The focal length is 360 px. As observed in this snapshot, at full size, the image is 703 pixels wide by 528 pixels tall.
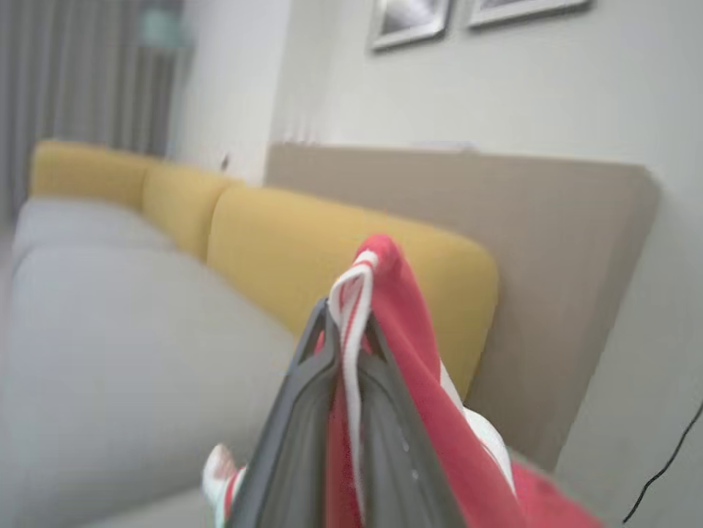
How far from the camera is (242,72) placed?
2.03 metres

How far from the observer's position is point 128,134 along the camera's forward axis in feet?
9.59

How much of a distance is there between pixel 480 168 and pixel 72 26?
10.631ft

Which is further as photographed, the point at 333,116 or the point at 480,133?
the point at 333,116

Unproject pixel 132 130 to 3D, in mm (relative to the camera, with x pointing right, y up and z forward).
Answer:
(-1830, 1114, 2930)

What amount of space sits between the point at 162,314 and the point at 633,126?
49.38 inches

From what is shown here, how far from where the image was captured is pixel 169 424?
46.8 cm

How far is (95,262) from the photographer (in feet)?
3.15

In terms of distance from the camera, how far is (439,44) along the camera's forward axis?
142.1cm

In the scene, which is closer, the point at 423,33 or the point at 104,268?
the point at 104,268

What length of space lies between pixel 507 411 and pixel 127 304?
0.90 metres

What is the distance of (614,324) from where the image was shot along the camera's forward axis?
3.050 ft

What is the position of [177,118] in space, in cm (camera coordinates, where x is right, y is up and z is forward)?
(-143.2, 120.0, 292.0)

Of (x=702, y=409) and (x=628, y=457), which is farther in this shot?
(x=628, y=457)

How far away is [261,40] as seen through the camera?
1868 mm

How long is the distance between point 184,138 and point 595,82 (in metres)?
2.68

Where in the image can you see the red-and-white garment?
[417,344]

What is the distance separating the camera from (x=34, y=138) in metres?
2.53
